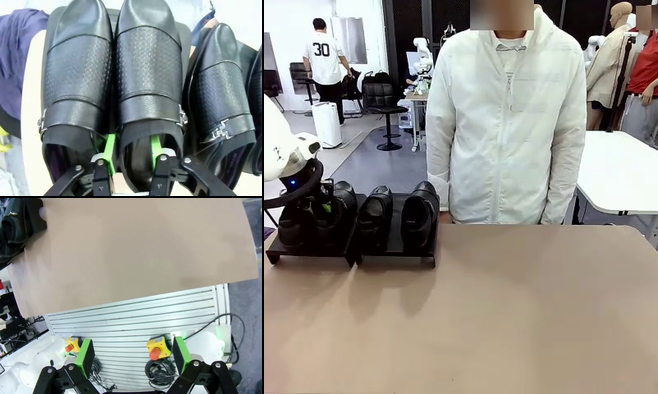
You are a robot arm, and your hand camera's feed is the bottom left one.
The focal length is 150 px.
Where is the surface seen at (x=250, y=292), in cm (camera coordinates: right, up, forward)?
(99.3, 5.0, 94.0)

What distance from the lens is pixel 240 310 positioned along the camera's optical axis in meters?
1.010

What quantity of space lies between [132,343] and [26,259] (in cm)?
67.5

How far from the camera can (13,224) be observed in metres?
0.367

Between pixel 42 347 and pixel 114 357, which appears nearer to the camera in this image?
pixel 114 357

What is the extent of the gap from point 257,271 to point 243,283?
0.897 metres

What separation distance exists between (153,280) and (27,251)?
2.083ft

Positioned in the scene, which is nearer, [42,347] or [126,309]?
[126,309]

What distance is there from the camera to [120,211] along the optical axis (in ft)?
1.221

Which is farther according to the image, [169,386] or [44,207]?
[169,386]

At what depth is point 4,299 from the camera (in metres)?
1.423

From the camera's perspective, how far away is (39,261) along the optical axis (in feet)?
1.853

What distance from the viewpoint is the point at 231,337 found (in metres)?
0.469

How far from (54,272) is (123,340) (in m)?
0.432

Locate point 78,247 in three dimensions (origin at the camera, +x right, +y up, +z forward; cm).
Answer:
(-17.7, 17.6, 46.1)

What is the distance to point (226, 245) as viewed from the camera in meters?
0.297

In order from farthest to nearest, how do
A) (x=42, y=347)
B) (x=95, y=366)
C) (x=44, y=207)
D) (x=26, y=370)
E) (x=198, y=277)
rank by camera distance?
(x=42, y=347)
(x=95, y=366)
(x=26, y=370)
(x=44, y=207)
(x=198, y=277)

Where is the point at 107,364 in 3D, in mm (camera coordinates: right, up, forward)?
(-134, -381, 792)

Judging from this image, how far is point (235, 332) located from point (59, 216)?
4.797ft

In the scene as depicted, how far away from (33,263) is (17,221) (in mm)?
248

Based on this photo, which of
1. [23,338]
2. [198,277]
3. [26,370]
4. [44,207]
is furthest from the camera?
[23,338]

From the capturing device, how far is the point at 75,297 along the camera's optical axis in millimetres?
534

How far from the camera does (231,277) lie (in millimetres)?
315
